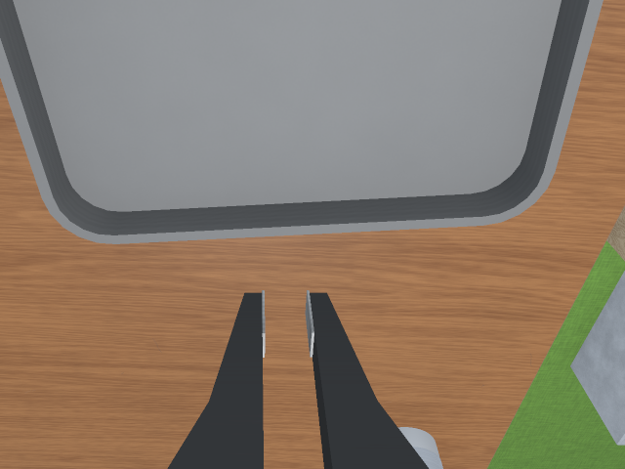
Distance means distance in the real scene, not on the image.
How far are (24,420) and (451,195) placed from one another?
0.305 m

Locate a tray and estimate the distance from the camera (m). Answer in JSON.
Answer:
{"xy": [288, 110], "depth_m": 0.238}

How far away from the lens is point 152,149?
0.797 feet

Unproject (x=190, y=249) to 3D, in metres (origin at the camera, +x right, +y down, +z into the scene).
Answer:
(-0.063, 0.008, 0.280)

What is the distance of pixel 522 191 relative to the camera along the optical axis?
0.833ft

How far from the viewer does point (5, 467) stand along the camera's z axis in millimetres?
380

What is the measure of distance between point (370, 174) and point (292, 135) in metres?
0.042

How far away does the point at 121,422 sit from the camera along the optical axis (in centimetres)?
35.9

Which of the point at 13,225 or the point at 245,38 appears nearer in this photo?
the point at 245,38

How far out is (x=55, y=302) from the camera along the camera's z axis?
294mm

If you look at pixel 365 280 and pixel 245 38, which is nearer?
pixel 245 38

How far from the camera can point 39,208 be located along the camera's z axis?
0.259 metres

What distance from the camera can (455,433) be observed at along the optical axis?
15.29 inches

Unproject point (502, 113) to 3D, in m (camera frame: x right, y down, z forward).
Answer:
(0.083, -0.053, 0.247)

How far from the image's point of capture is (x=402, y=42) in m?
0.225

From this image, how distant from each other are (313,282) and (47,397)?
19.1 centimetres

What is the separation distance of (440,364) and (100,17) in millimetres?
269
